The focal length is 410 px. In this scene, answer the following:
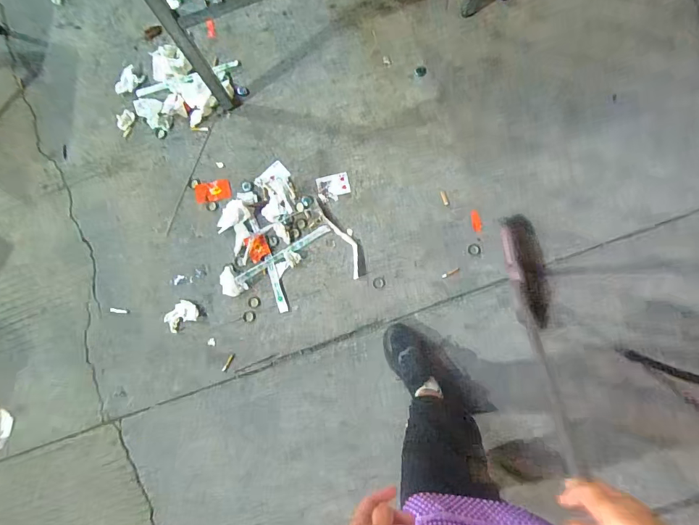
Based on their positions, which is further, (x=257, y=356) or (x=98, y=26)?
(x=98, y=26)

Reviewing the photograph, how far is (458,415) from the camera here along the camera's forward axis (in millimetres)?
1015

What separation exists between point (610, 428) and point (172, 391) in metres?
1.134

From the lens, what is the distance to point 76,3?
121.6cm

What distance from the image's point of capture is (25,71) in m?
1.198

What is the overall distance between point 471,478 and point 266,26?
52.52 inches

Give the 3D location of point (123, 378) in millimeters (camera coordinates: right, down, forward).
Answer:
(-614, 315, 1092)

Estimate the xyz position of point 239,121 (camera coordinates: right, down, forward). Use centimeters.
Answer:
(-31.3, -40.0, 114.8)

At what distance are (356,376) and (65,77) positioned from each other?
1212mm

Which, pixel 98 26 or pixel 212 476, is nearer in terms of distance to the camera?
pixel 212 476

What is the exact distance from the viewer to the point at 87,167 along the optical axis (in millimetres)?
1159

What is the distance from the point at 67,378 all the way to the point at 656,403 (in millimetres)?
1571

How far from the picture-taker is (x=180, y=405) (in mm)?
1102

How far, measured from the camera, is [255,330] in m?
1.092

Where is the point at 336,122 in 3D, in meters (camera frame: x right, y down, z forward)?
(-0.037, -0.395, 1.144)

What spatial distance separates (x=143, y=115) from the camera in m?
1.139

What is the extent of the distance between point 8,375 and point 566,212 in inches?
61.40

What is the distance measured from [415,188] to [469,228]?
0.589 ft

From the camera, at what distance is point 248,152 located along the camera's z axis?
3.737 feet

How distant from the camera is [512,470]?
101.5 cm
